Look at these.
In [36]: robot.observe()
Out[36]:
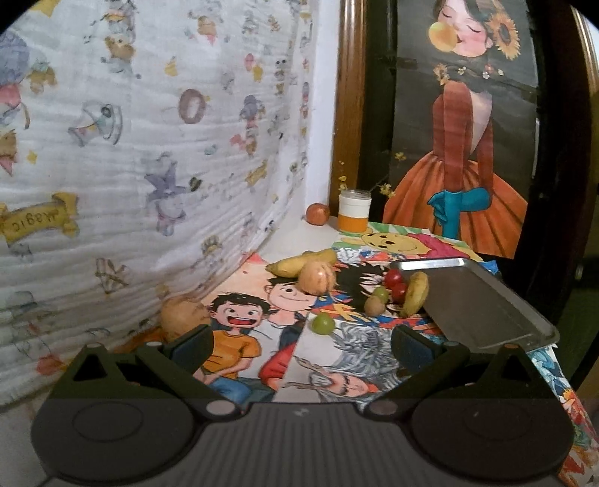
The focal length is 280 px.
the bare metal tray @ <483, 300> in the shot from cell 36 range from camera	0.39 m.
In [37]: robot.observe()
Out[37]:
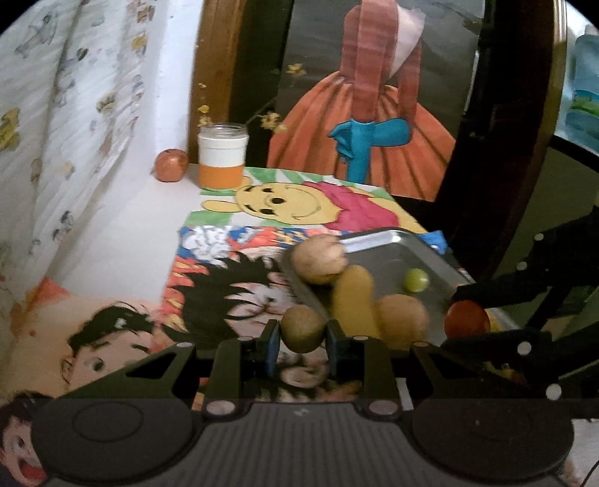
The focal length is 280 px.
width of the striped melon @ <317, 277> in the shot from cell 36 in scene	0.05 m.
